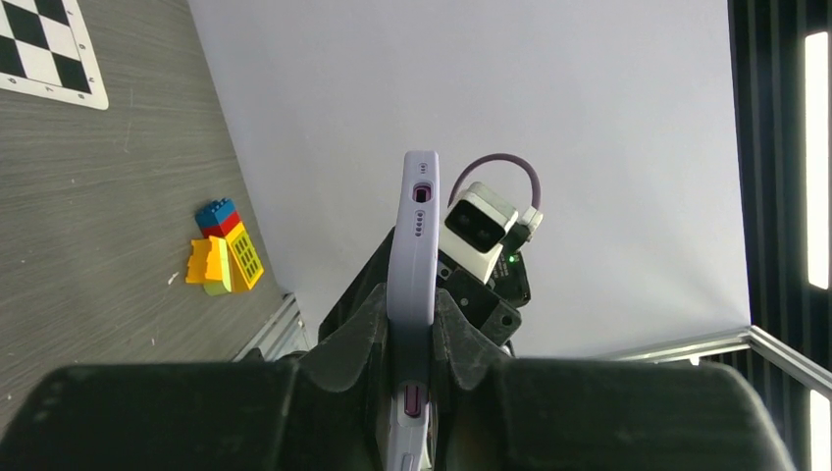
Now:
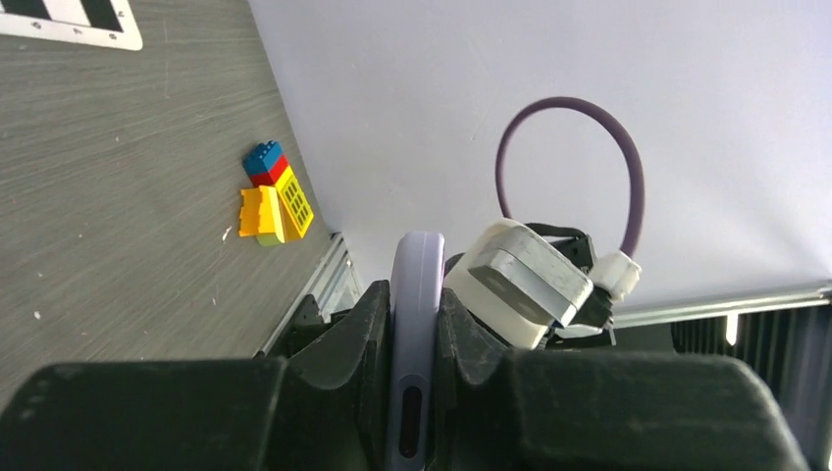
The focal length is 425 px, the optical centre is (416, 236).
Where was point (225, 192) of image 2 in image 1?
[174, 241]
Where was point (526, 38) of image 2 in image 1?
[458, 114]
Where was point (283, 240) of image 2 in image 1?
[229, 289]
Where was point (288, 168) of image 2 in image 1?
[240, 224]
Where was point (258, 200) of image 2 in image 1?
[207, 249]
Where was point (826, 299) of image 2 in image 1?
[746, 344]
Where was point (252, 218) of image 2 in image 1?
[200, 265]
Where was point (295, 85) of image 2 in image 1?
[253, 154]
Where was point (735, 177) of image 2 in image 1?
[650, 232]
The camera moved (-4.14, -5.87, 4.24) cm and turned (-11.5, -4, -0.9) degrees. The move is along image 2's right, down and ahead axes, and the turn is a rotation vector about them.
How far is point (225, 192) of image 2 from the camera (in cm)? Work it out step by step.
Match in image 1: (174, 241)
Lens distortion: small
Corrected for the turn = (174, 241) rotated by (11.5, 4, 0.9) degrees = (209, 153)
Parallax in y = 153 − 192 = -39 px
Pixels from centre = 153 − 236 = -83 px
Depth = (focal length × move down − pixels from centre × move ahead) ÷ parallax = (425 × (-5.87) − (-83) × 4.24) ÷ (-39) = (-2494.75 − (-351.92)) ÷ (-39) = -2142.83 ÷ (-39) = 54.9 cm
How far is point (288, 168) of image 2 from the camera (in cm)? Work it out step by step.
Match in image 1: (240, 224)
Lens distortion: small
Corrected for the turn = (240, 224) rotated by (11.5, 4, 0.9) degrees = (271, 136)
Parallax in y = 136 − 168 = -32 px
Pixels from centre = 136 − 236 = -100 px
Depth = (focal length × move down − pixels from centre × move ahead) ÷ parallax = (425 × (-5.87) − (-100) × 4.24) ÷ (-32) = (-2494.75 − (-424)) ÷ (-32) = -2070.75 ÷ (-32) = 64.7 cm
